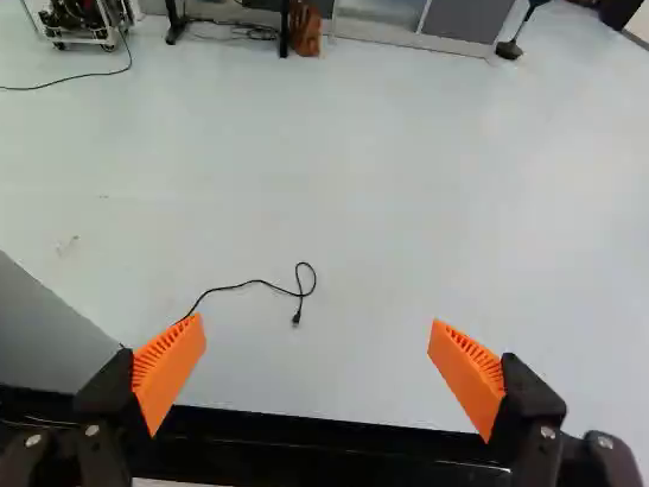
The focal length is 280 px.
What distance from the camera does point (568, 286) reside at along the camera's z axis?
53.79 inches

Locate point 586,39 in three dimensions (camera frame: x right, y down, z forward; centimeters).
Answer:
(403.9, -313.2, 447.6)

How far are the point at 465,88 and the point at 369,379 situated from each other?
2694mm

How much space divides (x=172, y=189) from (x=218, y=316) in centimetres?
73.6

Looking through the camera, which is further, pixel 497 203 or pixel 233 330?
pixel 497 203

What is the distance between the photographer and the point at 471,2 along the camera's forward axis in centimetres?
275.6

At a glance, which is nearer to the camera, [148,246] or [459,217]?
[148,246]

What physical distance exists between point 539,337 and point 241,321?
1.232 metres

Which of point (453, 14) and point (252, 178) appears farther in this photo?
point (453, 14)

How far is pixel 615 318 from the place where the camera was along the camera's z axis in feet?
4.246

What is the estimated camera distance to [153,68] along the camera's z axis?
81.32 inches

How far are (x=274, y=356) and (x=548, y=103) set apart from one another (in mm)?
3269

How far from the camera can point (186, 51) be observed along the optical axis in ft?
7.547

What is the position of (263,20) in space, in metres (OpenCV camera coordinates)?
(-0.548, -2.014, 2.696)

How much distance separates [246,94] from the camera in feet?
6.664

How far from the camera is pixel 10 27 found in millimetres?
2150

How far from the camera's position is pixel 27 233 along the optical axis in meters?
1.152

